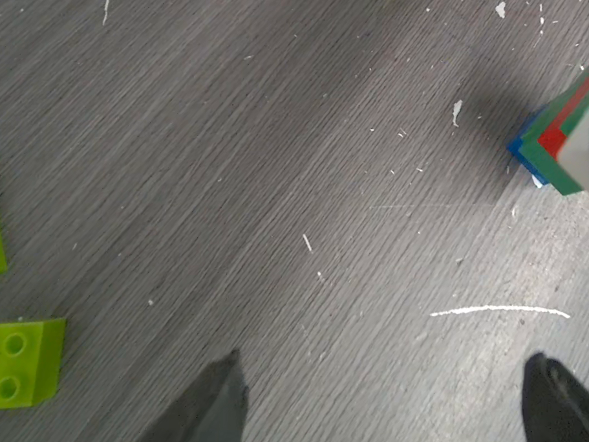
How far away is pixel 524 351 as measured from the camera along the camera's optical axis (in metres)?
0.226

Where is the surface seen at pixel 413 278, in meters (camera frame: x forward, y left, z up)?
(0.234, -0.065, -0.029)

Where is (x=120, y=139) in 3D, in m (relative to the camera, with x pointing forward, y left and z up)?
(0.250, 0.091, 0.043)

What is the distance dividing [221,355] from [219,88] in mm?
131

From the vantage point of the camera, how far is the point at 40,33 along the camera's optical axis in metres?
0.259

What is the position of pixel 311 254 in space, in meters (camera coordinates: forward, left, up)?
(0.238, -0.011, -0.015)

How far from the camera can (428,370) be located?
0.229 metres

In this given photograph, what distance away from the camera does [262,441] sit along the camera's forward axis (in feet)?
0.760

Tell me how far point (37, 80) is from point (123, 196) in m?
0.078

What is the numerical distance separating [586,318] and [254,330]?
178 millimetres

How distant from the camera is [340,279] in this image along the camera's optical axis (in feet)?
0.773

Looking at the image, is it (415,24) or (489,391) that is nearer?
(489,391)

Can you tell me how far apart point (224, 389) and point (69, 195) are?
7.23 inches

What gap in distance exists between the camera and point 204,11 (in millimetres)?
255

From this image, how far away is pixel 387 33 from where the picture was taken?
9.72 inches

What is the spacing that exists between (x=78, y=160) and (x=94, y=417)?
0.116m

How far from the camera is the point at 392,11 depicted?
0.248 m

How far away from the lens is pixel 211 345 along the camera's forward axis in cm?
23.7
